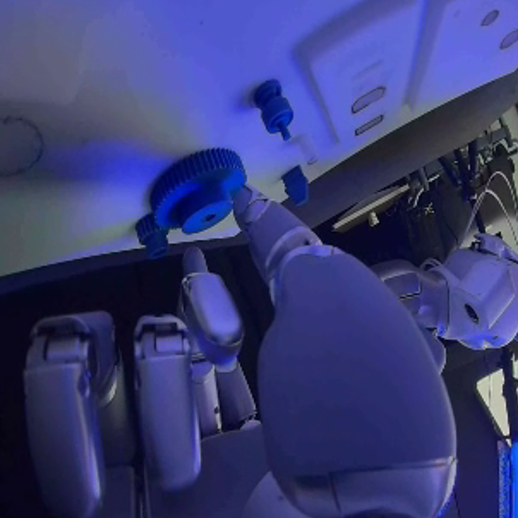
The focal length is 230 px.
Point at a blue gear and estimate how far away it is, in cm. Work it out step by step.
Position in the image: (194, 194)
Edge pixels: (153, 214), (242, 170)
Span in the image = √((242 - 153)² + (214 - 170)²) = 99 px
Real span ≈ 5.5 cm
Depth = focal length · real span / span in the image = 230 · 5.5 / 99 = 12.8 cm
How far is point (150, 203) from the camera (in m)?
0.128
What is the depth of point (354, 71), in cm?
8.4
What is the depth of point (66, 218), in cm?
9.0
